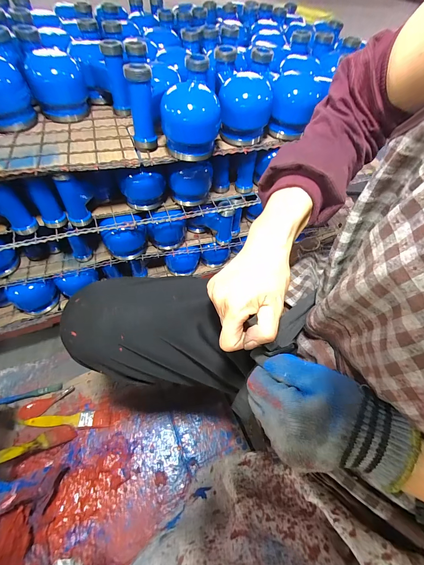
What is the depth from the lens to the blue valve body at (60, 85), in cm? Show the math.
Edges: (41, 47), (76, 122)
True size across the view ≈ 15.7 cm
Size in pixels = √((76 − 41)² + (122 − 47)²) = 83 px
Focal length ≈ 250 px
Distance = focal length × true size ÷ size in pixels = 250 × 15.7 ÷ 83 = 47.3 cm
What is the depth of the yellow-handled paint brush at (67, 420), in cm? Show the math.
Edges: (21, 423), (111, 418)
True size across the view ≈ 20.4 cm
Size in pixels = √((111 − 21)² + (423 − 418)²) = 90 px
Distance = focal length × true size ÷ size in pixels = 250 × 20.4 ÷ 90 = 56.7 cm
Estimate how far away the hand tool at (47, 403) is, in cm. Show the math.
Edges: (17, 415), (74, 390)
True size across the view ≈ 14.7 cm
Size in pixels = √((74 − 17)² + (415 − 390)²) = 62 px
Distance = focal length × true size ÷ size in pixels = 250 × 14.7 ÷ 62 = 59.3 cm
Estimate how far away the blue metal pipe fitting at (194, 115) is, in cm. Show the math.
Edges: (190, 80), (190, 161)
True size across the view ≈ 13.5 cm
Size in pixels = 161 − 80 = 81 px
Distance = focal length × true size ÷ size in pixels = 250 × 13.5 ÷ 81 = 41.7 cm
